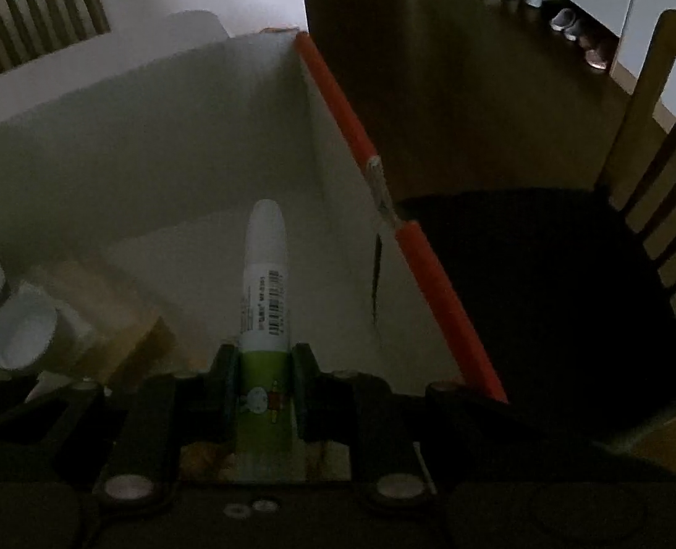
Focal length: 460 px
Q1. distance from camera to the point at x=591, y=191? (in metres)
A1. Estimated at 0.658 metres.

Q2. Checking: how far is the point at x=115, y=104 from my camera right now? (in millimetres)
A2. Roughly 186 millimetres from the viewpoint.

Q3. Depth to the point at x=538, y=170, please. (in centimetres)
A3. About 129.1 centimetres.

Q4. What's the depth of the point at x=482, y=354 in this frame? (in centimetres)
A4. It's roughly 11.2 centimetres from the lens.

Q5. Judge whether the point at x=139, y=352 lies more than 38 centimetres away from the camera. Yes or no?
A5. No

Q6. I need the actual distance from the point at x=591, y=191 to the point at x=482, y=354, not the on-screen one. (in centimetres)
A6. Somewhere around 68.1 centimetres.

